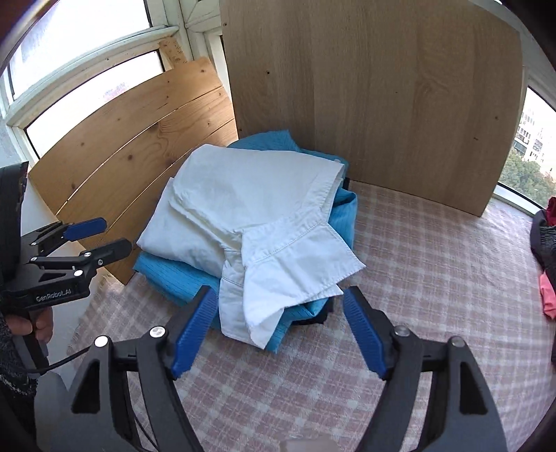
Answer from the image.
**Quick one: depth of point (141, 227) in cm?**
32.6

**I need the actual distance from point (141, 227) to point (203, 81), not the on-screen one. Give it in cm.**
34.2

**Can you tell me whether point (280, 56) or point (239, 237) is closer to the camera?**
point (239, 237)

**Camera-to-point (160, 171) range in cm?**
34.3

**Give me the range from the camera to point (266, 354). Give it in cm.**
22.0

